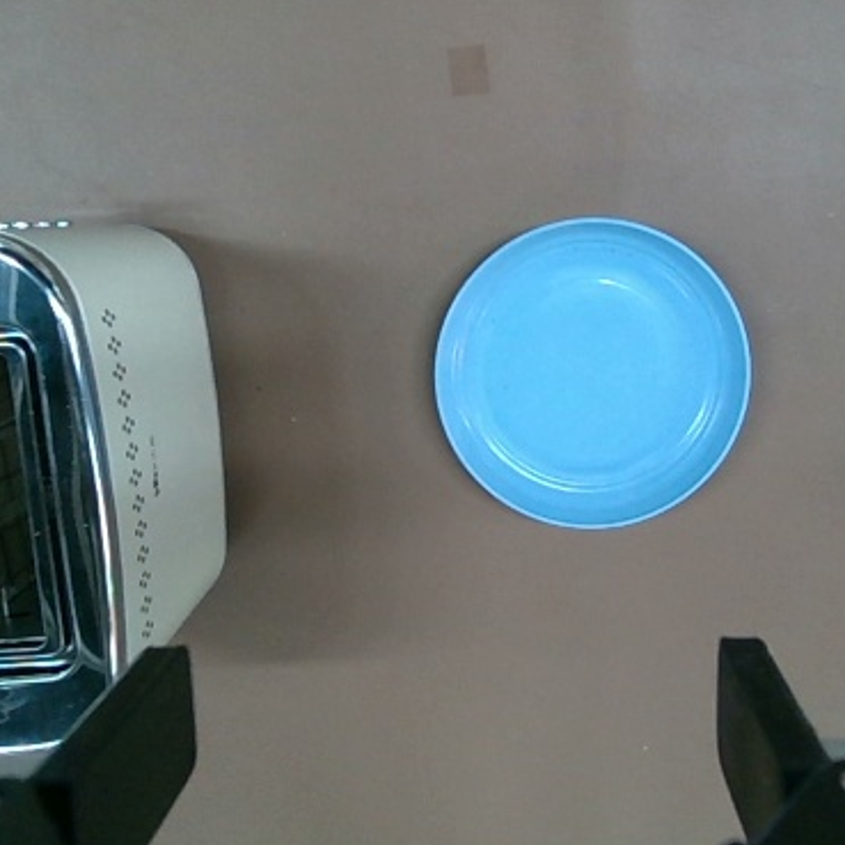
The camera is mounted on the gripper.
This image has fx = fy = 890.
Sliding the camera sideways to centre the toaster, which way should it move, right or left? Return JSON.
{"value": "left"}
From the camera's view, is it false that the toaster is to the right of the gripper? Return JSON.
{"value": "yes"}
